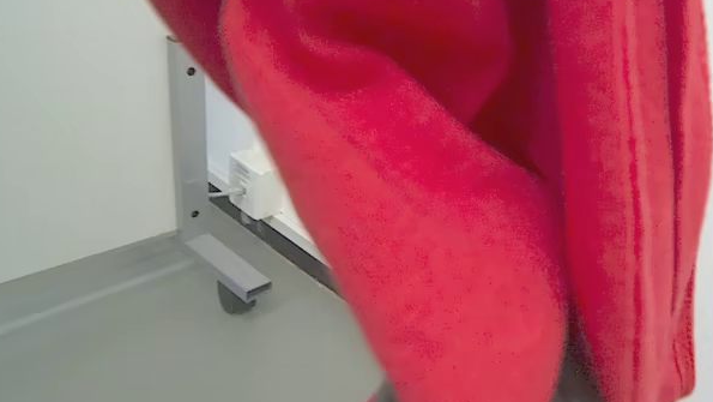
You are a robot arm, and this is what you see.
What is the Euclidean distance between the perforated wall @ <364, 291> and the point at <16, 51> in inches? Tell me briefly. I can't answer that: there isn't a perforated wall in the photo.
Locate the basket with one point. I can't spot any basket.
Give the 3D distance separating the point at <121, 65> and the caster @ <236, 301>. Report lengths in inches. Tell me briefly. approx 14 inches
